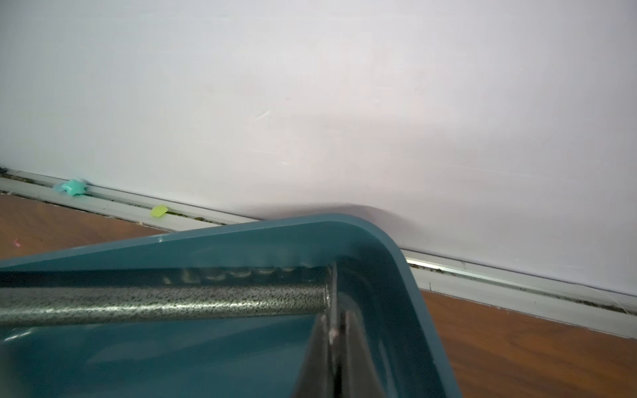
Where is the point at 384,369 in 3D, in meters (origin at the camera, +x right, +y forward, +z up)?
(0.036, 0.150, -0.106)

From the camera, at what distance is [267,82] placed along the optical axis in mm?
143

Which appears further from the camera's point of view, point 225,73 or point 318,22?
point 225,73

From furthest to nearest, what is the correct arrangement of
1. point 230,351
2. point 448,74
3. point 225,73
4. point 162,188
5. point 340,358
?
point 162,188 > point 230,351 > point 225,73 > point 448,74 > point 340,358

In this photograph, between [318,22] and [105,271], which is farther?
[105,271]

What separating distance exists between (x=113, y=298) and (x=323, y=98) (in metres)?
0.191

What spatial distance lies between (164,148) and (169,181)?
52 mm

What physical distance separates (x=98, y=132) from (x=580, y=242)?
1.431 ft

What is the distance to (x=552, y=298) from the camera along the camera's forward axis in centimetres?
18.6

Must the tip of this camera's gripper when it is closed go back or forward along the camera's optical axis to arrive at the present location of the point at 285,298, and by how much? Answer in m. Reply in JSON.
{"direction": "forward", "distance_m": 0.068}

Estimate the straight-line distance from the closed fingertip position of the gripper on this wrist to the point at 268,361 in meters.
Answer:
0.097

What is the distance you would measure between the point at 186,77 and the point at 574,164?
0.249m

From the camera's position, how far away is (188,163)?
22.4 centimetres

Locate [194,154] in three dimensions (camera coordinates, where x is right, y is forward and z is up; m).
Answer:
(-0.129, 0.213, 0.041)

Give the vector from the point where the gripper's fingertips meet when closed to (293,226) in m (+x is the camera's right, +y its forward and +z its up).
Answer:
(-0.028, 0.073, 0.033)

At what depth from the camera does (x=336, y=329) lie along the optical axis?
0.261ft

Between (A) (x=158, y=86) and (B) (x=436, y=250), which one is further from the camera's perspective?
(B) (x=436, y=250)

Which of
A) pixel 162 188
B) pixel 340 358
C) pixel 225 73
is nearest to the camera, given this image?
pixel 340 358

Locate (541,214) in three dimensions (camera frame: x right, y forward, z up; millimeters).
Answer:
(145, 153, -9)

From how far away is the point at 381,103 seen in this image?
132 mm

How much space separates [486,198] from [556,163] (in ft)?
0.130

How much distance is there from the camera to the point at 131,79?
0.173 m

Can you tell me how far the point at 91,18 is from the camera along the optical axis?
0.148 m

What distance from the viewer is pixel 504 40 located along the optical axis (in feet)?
0.325

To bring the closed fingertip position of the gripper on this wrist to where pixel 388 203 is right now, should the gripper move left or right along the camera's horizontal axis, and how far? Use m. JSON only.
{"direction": "right", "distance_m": 0.048}

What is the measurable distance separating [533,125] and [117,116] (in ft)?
1.048

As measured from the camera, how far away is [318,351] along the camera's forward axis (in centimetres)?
7.3
